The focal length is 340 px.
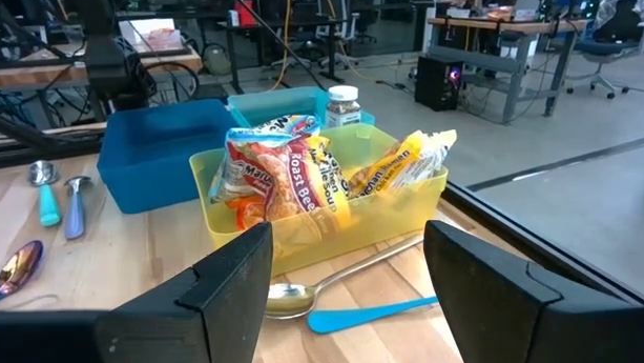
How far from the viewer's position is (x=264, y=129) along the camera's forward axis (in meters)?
0.372

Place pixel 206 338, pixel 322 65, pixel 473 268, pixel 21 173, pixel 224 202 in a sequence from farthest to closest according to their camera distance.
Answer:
pixel 322 65 > pixel 21 173 > pixel 224 202 > pixel 473 268 > pixel 206 338

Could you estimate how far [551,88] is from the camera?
10.440 ft

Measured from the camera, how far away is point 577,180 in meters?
2.130

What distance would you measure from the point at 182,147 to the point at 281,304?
432mm

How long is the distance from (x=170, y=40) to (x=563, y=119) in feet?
10.781

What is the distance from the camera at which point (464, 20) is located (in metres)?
3.259

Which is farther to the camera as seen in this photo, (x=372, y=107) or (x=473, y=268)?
(x=372, y=107)

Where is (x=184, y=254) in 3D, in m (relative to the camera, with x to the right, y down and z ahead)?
(-0.146, 0.077, 0.363)

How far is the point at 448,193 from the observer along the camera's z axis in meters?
0.450

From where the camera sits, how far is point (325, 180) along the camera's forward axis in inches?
12.44

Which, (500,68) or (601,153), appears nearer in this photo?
(601,153)

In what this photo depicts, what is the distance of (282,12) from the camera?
3.988m

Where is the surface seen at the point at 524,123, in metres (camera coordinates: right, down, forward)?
(1.810, -0.516, 3.020)

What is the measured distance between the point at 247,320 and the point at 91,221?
43.2 centimetres

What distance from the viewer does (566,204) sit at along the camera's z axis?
74.82 inches

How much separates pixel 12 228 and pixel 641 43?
4698mm

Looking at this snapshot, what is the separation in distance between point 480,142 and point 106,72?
8.838ft

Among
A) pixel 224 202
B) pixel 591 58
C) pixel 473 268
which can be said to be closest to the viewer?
pixel 473 268

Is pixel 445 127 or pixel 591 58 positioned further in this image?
pixel 591 58

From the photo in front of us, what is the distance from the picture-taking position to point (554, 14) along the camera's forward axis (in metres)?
2.815

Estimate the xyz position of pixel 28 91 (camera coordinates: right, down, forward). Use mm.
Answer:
(-1212, -373, 1405)

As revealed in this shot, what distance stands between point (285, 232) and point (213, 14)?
392.5cm
